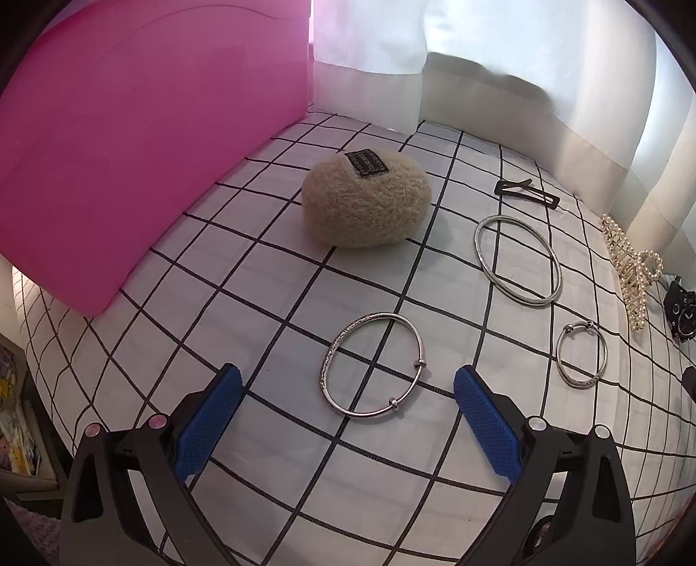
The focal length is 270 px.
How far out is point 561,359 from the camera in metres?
0.12

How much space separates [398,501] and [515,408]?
6.2 cm

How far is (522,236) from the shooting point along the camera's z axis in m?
0.16

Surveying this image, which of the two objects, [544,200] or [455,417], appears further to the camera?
[544,200]

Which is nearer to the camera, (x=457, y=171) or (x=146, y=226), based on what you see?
(x=146, y=226)

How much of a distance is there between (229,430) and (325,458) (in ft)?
0.15

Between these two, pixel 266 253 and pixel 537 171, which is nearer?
pixel 266 253

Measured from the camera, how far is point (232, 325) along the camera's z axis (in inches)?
5.07

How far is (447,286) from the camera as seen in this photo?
0.14m

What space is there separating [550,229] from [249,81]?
0.873ft

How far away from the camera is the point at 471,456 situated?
0.310ft

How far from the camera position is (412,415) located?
0.11 m

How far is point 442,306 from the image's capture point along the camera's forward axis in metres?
0.13

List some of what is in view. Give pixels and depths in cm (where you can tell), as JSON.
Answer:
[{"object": "white curtain", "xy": [500, 65]}, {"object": "small bangle", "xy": [582, 354]}, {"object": "checked cloth", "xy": [244, 314], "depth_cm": 13.2}, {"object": "dark hair clip", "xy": [527, 194], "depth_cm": 18.6}, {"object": "fuzzy beige pouch", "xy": [366, 198], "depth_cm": 12.4}, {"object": "pink bin", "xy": [144, 131]}]

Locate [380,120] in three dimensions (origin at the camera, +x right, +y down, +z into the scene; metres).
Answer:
(0.032, -0.175, 0.231)

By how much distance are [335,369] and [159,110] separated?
180 mm

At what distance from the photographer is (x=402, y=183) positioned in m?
0.13

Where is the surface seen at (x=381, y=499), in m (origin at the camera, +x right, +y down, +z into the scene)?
(0.014, 0.088, 0.087)
